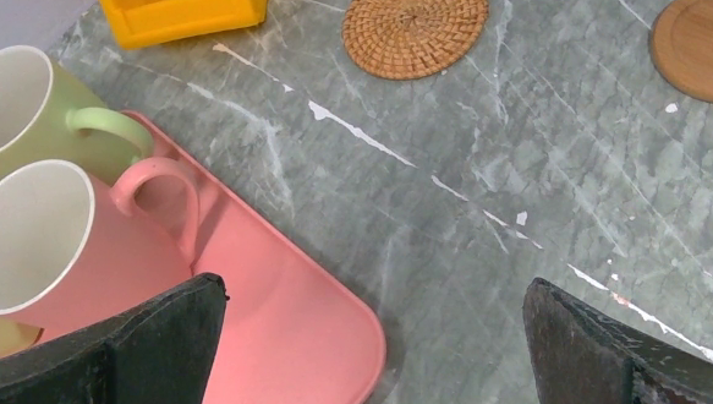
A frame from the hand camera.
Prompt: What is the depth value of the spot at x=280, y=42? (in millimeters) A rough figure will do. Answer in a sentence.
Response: Along the camera's viewing axis, the spot at x=280, y=42 is 423 mm out.

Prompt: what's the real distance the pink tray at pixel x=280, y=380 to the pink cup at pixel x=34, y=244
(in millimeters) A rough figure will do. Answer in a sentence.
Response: Taking depth into account, the pink tray at pixel x=280, y=380 and the pink cup at pixel x=34, y=244 are 158 mm apart.

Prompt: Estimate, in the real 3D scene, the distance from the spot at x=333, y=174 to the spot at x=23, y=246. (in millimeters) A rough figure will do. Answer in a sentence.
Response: The straight-line distance between the spot at x=333, y=174 and the spot at x=23, y=246 is 182 mm.

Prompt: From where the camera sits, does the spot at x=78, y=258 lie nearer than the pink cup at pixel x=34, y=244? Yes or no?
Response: Yes.

